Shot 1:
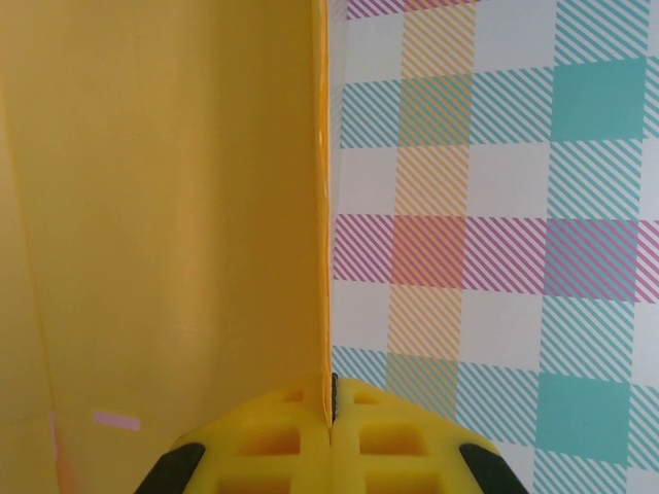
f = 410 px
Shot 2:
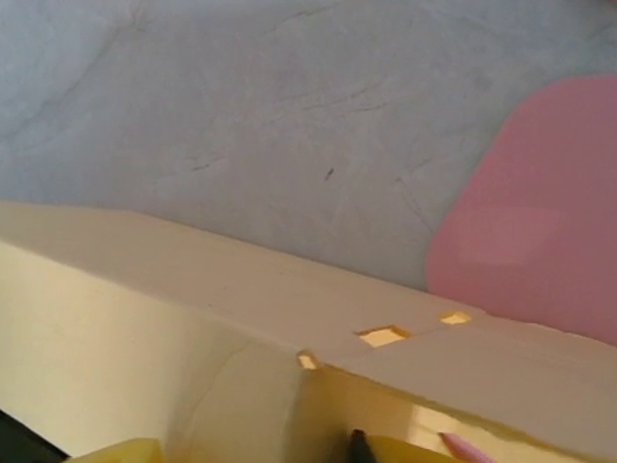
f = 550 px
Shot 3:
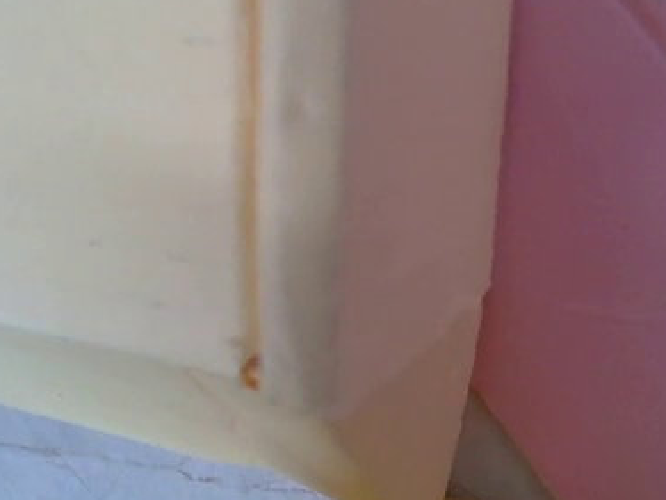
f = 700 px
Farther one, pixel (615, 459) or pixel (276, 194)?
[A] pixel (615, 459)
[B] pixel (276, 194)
A
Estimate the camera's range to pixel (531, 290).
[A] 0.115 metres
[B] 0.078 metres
B
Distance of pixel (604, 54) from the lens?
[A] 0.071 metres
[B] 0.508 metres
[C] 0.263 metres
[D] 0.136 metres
A
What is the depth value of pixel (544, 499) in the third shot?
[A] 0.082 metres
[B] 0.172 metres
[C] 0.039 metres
A
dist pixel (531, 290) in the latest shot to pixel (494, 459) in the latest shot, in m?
0.022 metres
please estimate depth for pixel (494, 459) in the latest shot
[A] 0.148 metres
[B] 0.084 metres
B
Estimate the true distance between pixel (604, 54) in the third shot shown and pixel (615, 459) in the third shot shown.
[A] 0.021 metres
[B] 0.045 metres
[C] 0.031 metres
B
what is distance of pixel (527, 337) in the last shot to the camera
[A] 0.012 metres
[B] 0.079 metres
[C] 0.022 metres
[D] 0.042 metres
B
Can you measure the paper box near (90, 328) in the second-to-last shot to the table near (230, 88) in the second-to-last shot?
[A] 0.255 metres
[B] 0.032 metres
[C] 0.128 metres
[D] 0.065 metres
C
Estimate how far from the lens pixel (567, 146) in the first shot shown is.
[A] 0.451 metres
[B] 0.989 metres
A
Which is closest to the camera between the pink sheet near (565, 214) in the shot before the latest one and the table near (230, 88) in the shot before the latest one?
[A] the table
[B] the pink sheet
B
